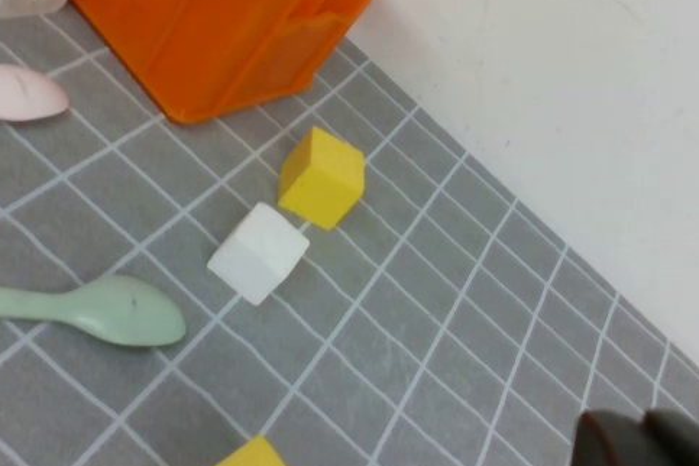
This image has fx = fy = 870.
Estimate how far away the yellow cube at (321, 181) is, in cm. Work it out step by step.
True span ≈ 4.7 cm
Edge pixels: (302, 216), (344, 142)
Span in pixels = √((344 - 302)² + (216 - 142)²) = 85 px
Distance from the camera = focal length · true span / span in pixels = 870 · 4.7 / 85 = 48.1 cm
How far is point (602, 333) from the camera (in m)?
0.592
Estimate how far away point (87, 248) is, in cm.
38.9
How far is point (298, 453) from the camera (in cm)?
38.4
